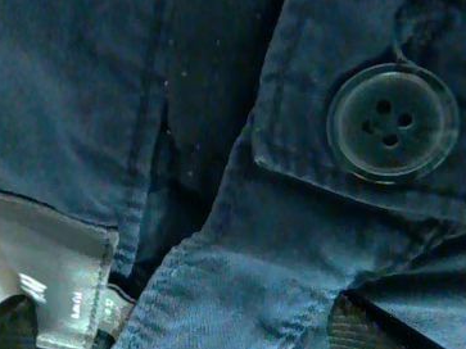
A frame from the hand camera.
Q: lateral offset of the grey sewn-in label at pixel (x=40, y=255) from the end effector's fingertips. Measure in centimetres.
=> left 2.9
If you want to line up with the round dark plastic button at pixel (x=393, y=123), is it a left or a right move?
=> right
State the lateral offset of the garment at pixel (x=139, y=60) with respect to the gripper tips. Measure in centimetres.
=> left 0.6
End effector frame, image vertical: up or down toward the round dark plastic button at pixel (x=393, y=123)?
=> up
